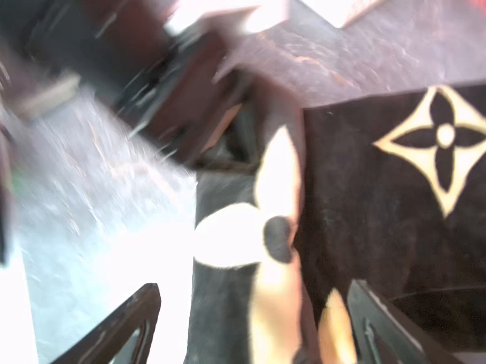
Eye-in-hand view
Distance and direction, both horizontal and vertical, from the gripper's aim to the star motif at 446,136? (Use n/a if it's out of view.)
=> right 22 cm, up 3 cm
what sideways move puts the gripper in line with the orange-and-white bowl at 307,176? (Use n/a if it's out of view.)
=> n/a
